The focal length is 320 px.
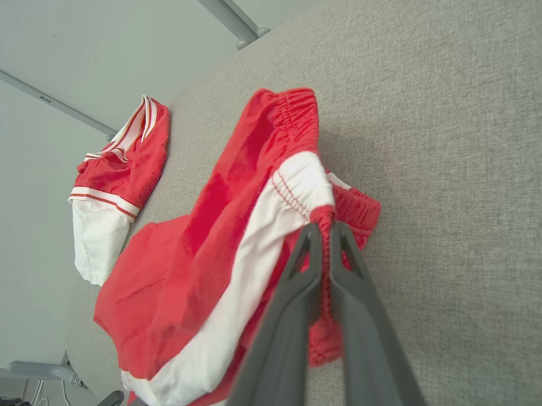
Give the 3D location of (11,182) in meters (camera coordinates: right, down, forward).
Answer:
(-0.870, -0.069, 1.169)

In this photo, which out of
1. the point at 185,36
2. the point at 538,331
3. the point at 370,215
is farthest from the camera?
the point at 185,36

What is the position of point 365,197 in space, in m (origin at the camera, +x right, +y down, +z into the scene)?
(0.048, -0.003, 0.157)

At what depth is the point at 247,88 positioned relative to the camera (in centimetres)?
32.2

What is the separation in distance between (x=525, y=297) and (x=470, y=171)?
56mm

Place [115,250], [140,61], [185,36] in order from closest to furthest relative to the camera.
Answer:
[115,250], [185,36], [140,61]

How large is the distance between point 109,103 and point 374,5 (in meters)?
1.174

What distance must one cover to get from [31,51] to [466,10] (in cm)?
122.9

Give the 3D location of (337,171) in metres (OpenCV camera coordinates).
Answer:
(0.040, -0.019, 0.184)

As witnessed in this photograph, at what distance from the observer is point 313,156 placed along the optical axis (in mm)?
107

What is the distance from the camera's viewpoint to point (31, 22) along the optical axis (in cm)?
88.8

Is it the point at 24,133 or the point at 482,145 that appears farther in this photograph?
the point at 24,133

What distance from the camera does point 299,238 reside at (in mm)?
90

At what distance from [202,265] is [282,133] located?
0.071m

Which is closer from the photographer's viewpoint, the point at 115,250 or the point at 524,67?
the point at 524,67

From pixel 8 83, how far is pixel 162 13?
799 millimetres

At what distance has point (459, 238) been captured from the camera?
0.124m

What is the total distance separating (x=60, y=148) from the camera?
1.281 metres

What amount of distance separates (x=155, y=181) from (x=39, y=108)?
3.788 ft

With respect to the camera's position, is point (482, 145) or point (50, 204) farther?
point (50, 204)

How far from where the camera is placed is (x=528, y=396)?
93 millimetres

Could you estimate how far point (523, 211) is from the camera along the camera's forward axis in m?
0.110

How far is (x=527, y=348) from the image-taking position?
0.315ft
